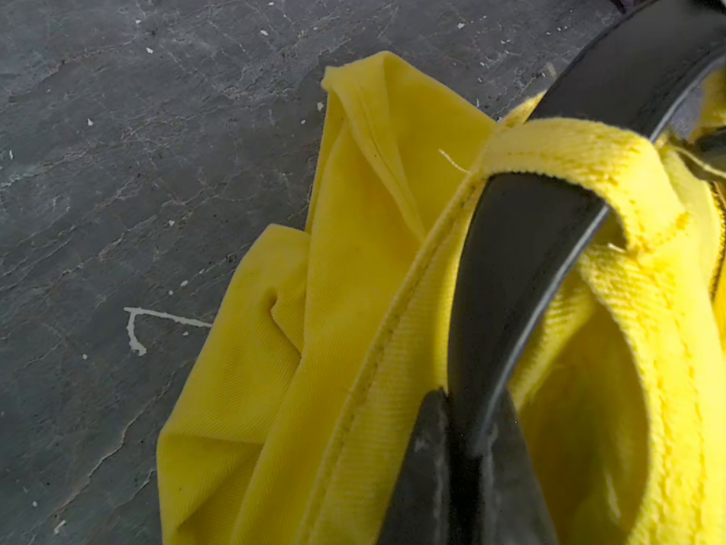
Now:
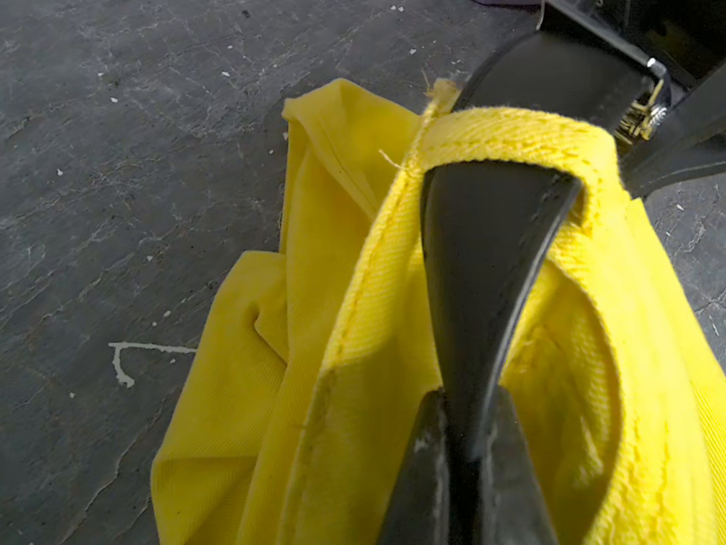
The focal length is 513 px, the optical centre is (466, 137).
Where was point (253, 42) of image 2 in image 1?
[295, 0]
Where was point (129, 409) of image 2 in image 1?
[139, 378]
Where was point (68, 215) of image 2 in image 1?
[95, 168]
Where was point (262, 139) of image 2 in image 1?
[296, 107]
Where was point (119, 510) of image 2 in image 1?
[121, 480]
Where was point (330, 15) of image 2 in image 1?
out of view
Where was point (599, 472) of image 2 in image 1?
moved
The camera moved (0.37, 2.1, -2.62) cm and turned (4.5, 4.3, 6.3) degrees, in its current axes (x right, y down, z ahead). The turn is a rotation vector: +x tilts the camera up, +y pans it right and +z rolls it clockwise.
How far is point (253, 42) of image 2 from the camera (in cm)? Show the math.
Match in image 1: (295, 0)
Lens distortion: small, but non-square pixels can throw off triangulation
Depth ≈ 41.1 cm
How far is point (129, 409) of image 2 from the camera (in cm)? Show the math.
Match in image 1: (139, 378)
Lens distortion: small, but non-square pixels can throw off triangulation
Depth ≈ 25.6 cm
